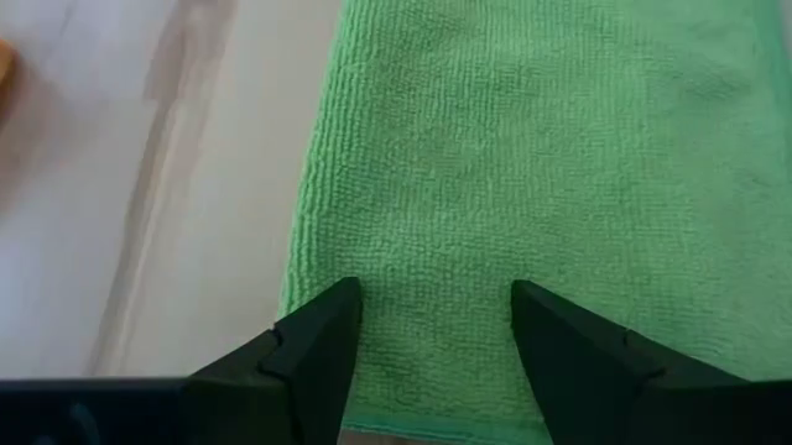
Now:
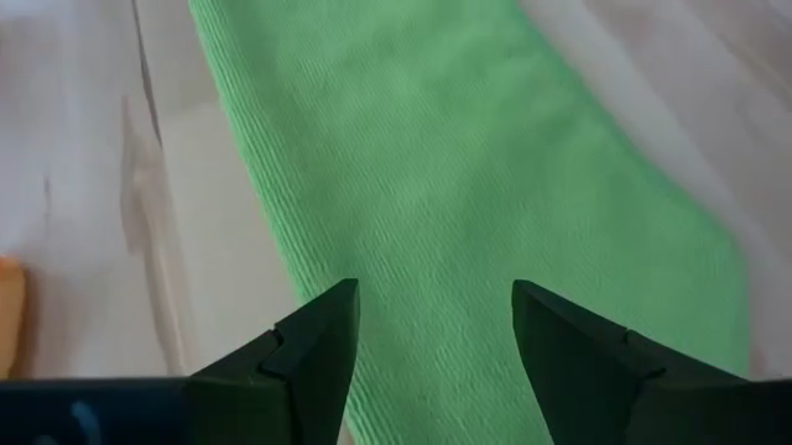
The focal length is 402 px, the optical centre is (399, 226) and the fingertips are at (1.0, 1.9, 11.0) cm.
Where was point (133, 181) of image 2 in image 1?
[187, 18]
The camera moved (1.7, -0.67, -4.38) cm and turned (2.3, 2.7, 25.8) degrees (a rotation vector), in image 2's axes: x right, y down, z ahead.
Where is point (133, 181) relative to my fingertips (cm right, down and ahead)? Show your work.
Same point in image 1: (187, 18)
Lens distortion: small
Corrected for the turn = (187, 18) rotated by (-2.3, -2.7, -25.8) degrees = (98, 149)
Disparity in x = 98 − 133 = -35 px
Pixels from centre = 98 − 399 = -301 px
Depth = (focal length × move right − pixels from centre × move ahead) / disparity = (402 × 1.7 − (-301) × (-4.38)) / (-35) = (683.4 − 1318.38) / (-35) = -634.98 / (-35) = 18.1 cm
Right of the camera ≈ -12.1 cm
Down from the camera ≈ -2.1 cm
Offset = (right, down, depth) − fingertips = (-12.1, -2.1, 18.1) − (1.0, 1.9, 11.0) = (-13.1, -4.0, 7.1) cm
Between the fingers? no
